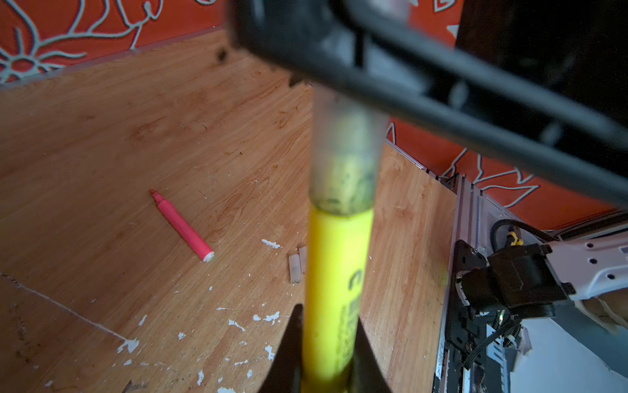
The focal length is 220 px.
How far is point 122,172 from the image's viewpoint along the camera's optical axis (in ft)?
0.998

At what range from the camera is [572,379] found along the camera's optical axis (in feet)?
1.302

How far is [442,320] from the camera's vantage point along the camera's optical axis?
0.365 metres

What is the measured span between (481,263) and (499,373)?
0.564 feet

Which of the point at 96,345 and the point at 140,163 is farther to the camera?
the point at 140,163

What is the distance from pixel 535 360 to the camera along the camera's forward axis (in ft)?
1.270

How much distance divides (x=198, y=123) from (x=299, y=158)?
0.188 metres

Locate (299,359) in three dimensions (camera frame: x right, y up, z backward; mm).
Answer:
(-6, -52, -72)

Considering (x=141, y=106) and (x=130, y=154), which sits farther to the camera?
(x=141, y=106)

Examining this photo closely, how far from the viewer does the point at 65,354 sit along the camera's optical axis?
20.8 cm

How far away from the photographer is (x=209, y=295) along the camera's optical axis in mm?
270

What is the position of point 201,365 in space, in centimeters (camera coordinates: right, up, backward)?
(-12.7, -17.7, -23.6)

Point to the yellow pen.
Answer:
(334, 272)

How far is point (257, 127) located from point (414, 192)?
365 mm

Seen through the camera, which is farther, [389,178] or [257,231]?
[389,178]

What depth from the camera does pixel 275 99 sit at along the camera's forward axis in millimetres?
494

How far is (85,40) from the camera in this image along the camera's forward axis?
37.4 cm

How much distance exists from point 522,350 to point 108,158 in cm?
72.1
